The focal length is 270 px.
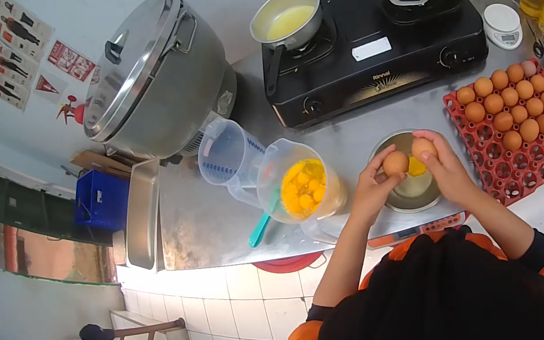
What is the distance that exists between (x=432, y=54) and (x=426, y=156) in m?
0.312

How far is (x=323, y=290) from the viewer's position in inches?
17.21

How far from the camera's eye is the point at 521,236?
10.65 inches

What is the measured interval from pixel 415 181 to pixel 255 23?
586mm

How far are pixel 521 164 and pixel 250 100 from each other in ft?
2.819

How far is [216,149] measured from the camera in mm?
744

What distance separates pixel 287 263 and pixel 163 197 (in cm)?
54.4

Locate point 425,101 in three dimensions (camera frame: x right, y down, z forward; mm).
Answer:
(480, -218, 738)

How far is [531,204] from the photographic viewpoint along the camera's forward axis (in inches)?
34.30

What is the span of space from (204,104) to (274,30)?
28.5cm

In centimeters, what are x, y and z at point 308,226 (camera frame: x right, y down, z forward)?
(6.3, 10.1, 48.0)

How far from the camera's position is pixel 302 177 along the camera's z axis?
0.580 m

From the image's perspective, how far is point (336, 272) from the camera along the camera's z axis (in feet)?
1.404

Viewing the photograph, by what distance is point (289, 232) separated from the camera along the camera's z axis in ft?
2.225

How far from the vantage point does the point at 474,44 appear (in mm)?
449

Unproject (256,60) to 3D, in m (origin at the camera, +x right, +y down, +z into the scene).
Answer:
(-0.068, -0.365, 0.874)

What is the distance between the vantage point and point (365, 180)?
44.5 cm
